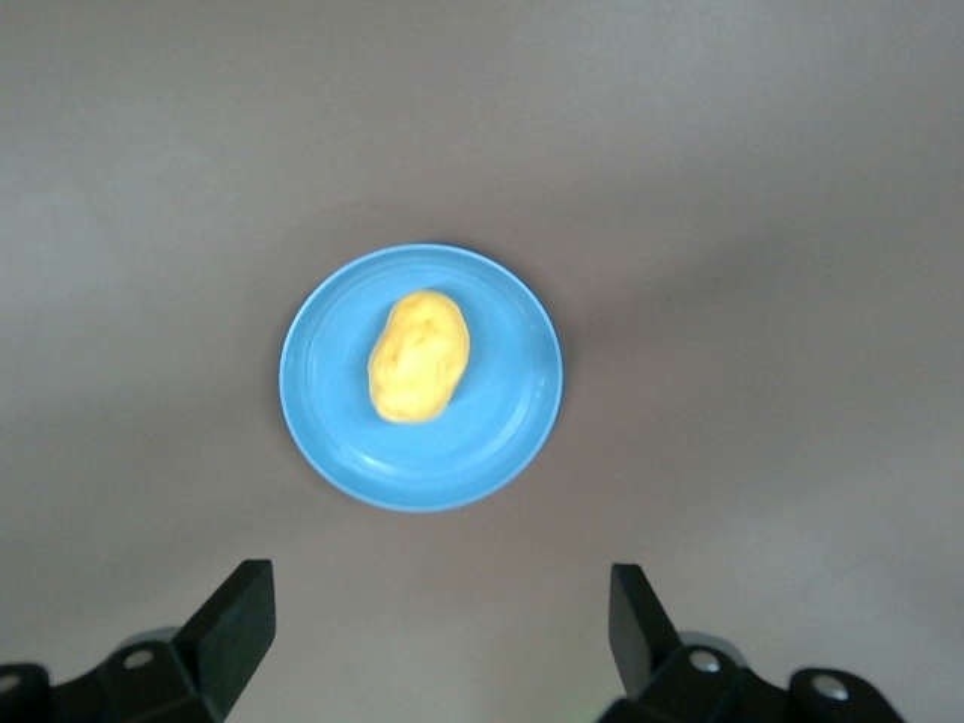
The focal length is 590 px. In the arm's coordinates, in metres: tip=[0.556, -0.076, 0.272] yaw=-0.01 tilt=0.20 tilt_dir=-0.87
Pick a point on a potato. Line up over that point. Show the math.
Potato: pixel (417, 356)
Where the gripper would land: (418, 363)
Error right in the picture ≈ -0.001 m
Error up in the picture ≈ 0.005 m
Picture right, in the arm's axes = (cos(yaw), sin(yaw)) = (cos(-0.01), sin(-0.01)) = (1.000, -0.010)
Picture up, in the arm's axes = (-sin(yaw), cos(yaw)) = (0.010, 1.000)
Move = error right × picture right + error up × picture up = -0.001 × (1.000, -0.010) + 0.005 × (0.010, 1.000) = (-0.001, 0.005) m
Goal = tip + move = (0.556, -0.076) + (-0.001, 0.005) = (0.555, -0.071) m
Length of the move = √((-0.001)² + 0.005²) = 0.005 m
Lined up before the move (within 0.02 m)? 0.005 < 0.02, so yes
